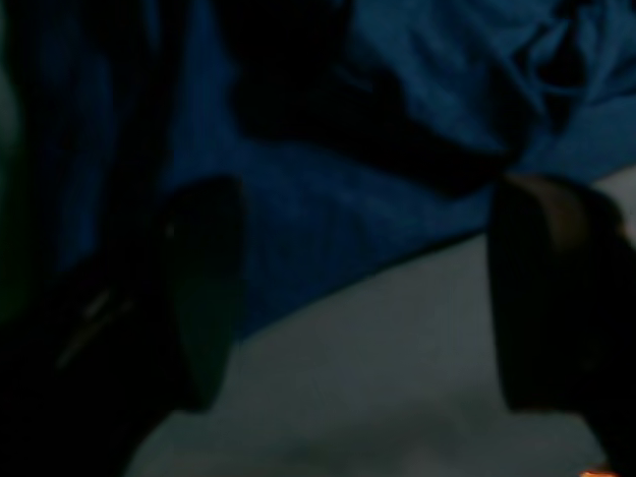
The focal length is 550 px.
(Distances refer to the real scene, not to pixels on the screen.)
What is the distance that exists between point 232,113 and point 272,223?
3.5 centimetres

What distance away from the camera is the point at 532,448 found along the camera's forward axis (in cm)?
20.3

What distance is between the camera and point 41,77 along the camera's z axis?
0.521 ft

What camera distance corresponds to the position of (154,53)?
0.168 metres

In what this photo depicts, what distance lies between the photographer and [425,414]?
0.189 m

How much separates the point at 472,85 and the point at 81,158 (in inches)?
4.93

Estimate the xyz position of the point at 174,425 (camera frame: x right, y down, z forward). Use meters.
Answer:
(-0.040, 0.054, 0.161)

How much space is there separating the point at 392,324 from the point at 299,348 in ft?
0.112

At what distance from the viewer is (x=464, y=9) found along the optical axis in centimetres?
19.8

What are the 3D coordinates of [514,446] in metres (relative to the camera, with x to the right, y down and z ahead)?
(0.075, 0.080, 0.200)

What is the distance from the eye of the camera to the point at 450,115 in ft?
0.608

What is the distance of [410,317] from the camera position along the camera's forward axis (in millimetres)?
191

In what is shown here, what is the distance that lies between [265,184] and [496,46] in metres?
0.098

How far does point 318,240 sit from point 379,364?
4.7 centimetres

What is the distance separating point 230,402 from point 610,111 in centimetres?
19.4

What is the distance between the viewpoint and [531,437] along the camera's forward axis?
0.203m

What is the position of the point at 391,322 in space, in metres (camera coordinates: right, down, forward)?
(0.026, 0.029, 0.188)

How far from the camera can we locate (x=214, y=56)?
0.566 feet
